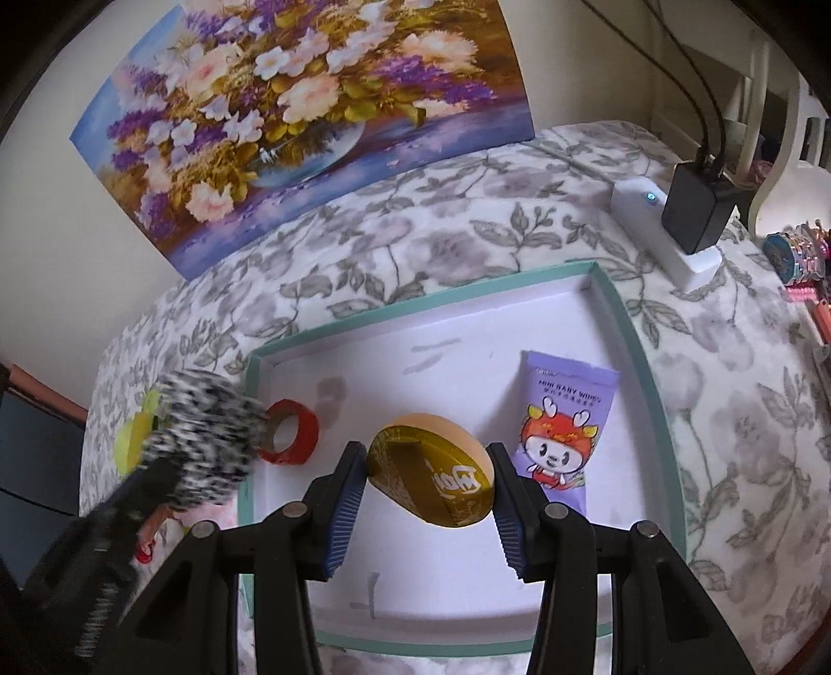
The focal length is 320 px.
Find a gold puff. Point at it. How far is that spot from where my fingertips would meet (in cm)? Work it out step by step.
Where the fingertips would meet: at (424, 453), depth ≈ 12.9 cm
Gold puff: at (431, 481), depth ≈ 9.8 cm
Ahead = object depth - fingertip depth = 9.8 - 12.9 = -3.1 cm
Right of the fingertips ≈ 0.2 cm
Down from the fingertips ≈ 0.1 cm
Total distance = √(ahead² + right² + down²) = √((-3.1)² + 0.2² + 0.1²) = 3.1 cm
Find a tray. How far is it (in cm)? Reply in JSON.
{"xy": [639, 364], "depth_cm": 16.5}
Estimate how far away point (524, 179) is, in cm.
28.6
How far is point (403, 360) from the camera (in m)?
0.239
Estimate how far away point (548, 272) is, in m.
0.206
